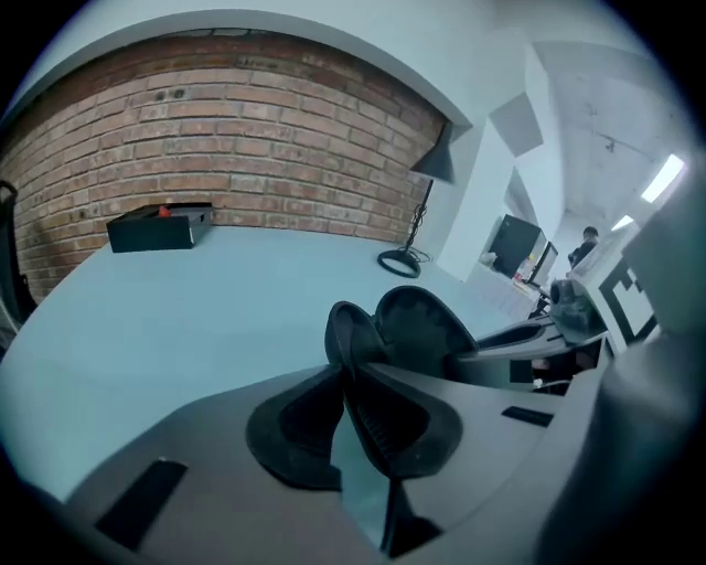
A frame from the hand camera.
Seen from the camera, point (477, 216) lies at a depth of 68 cm.
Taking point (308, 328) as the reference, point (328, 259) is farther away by 21 cm.
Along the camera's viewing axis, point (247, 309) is 23 cm out.
